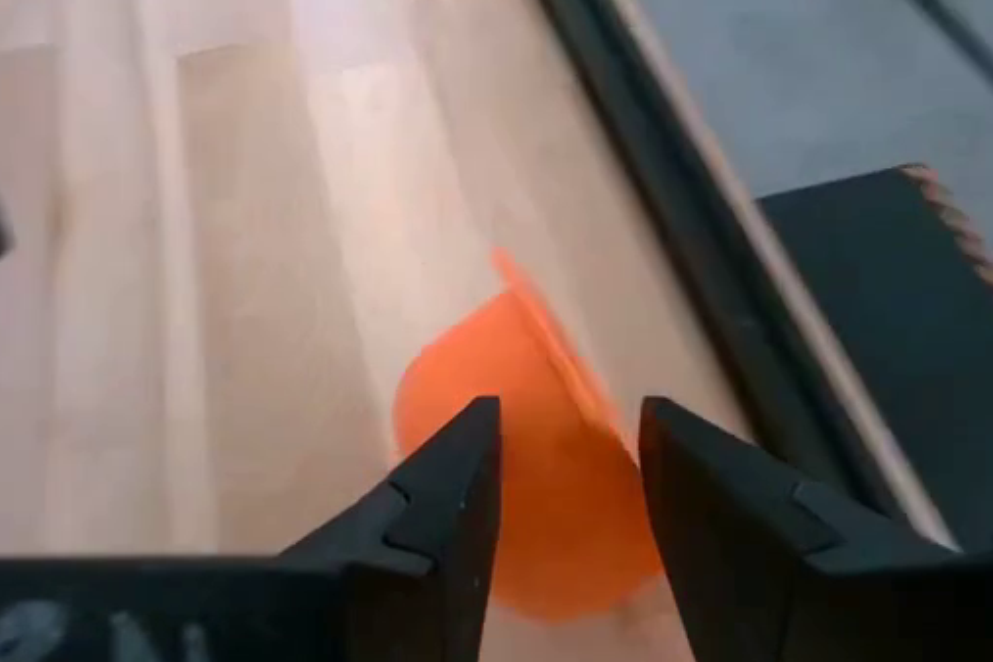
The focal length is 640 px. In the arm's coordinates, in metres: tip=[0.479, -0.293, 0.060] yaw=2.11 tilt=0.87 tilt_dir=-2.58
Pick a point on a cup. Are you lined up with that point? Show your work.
Cup: pixel (535, 478)
Where the gripper would land if lowered straight down: (573, 439)
Offset right in the picture ≈ -0.007 m
Offset up in the picture ≈ -0.008 m
Picture right, in the arm's axes = (cos(yaw), sin(yaw)) = (cos(2.11), sin(2.11)) = (-0.513, 0.858)
Picture up, in the arm's axes = (-sin(yaw), cos(yaw)) = (-0.858, -0.513)
Move = offset right × picture right + offset up × picture up = -0.007 × (-0.513, 0.858) + (-0.008) × (-0.858, -0.513) = (0.010, -0.002) m
Target = tip + move = (0.479, -0.293) + (0.010, -0.002) = (0.489, -0.295) m
Length of the move = √(0.010² + (-0.002)²) = 0.010 m
Lined up (within 0.02 m)? 0.010 < 0.02, so yes
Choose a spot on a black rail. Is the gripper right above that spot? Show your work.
Black rail: pixel (674, 196)
Where the gripper would land if lowered straight down: (573, 439)
Offset right in the picture ≈ 0.038 m
Offset up in the picture ≈ 0.094 m
Picture right, in the arm's axes = (cos(yaw), sin(yaw)) = (cos(2.11), sin(2.11)) = (-0.513, 0.858)
Picture up, in the arm's axes = (-sin(yaw), cos(yaw)) = (-0.858, -0.513)
Move = offset right × picture right + offset up × picture up = 0.038 × (-0.513, 0.858) + 0.094 × (-0.858, -0.513) = (-0.100, -0.016) m
Target = tip + move = (0.479, -0.293) + (-0.100, -0.016) = (0.379, -0.309) m
Length of the move = √((-0.100)² + (-0.016)²) = 0.101 m
Lined up (within 0.02 m)? 0.101 ≥ 0.02, so no
